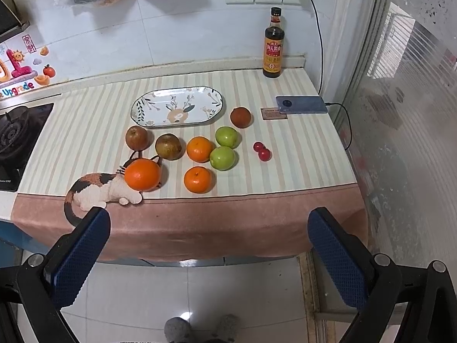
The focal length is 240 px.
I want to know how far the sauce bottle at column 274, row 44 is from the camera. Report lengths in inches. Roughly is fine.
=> 27
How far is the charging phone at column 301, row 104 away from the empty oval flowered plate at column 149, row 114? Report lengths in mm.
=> 465
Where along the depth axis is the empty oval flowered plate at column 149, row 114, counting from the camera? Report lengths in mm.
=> 706
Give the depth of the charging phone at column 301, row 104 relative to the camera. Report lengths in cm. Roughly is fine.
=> 69
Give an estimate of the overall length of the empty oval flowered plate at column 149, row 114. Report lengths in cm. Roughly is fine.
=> 29
